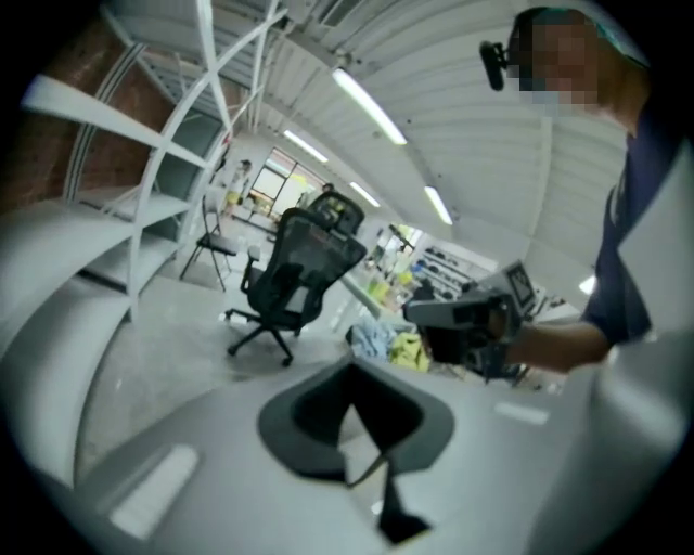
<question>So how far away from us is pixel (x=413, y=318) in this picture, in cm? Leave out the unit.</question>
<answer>18.3</answer>
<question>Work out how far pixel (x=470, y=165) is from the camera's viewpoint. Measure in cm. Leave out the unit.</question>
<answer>176.9</answer>
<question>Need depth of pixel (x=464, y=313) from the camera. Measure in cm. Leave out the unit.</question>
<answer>15.9</answer>
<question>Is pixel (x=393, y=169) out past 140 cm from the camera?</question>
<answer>Yes</answer>
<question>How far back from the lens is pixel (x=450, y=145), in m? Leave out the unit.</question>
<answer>1.675</answer>
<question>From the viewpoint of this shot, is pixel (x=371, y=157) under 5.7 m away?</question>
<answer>Yes</answer>
